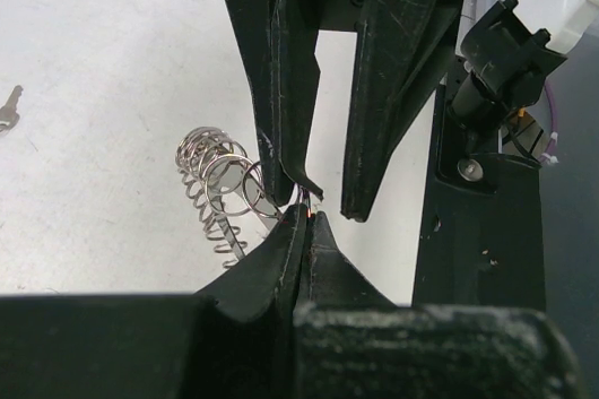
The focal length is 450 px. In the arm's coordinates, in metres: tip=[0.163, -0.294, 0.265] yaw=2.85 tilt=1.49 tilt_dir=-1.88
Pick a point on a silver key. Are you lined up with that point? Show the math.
Silver key: at (3, 118)
Going straight down, the gripper lands at: (259, 363)
Offset right in the image ~ -0.263 m
Offset up in the image ~ 0.202 m
Image right, in the arm's axes = (cos(yaw), sin(yaw)) = (cos(2.85), sin(2.85)) = (-0.958, 0.287)
Image up, in the arm's axes = (-sin(yaw), cos(yaw)) = (-0.287, -0.958)
Move = offset right * image right + offset up * image up = -0.263 * (-0.958, 0.287) + 0.202 * (-0.287, -0.958) = (0.194, -0.269) m
New position = tip + move = (0.163, -0.294) + (0.194, -0.269) = (0.357, -0.563) m
Distance to move = sqrt(0.194**2 + (-0.269)**2) = 0.332 m
Lined up (within 0.02 m)? 0.332 >= 0.02, so no
